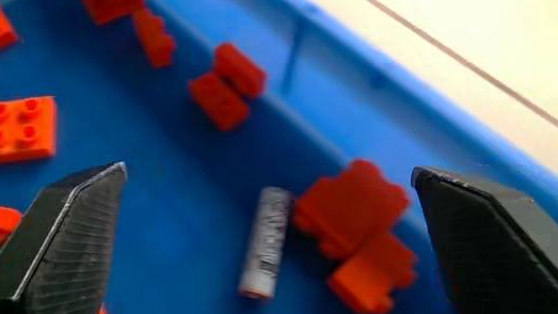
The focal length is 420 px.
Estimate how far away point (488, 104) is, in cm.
22.8
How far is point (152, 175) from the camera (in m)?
0.198
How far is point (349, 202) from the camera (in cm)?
17.7
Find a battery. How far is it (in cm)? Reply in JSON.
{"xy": [262, 260], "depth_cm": 17.1}
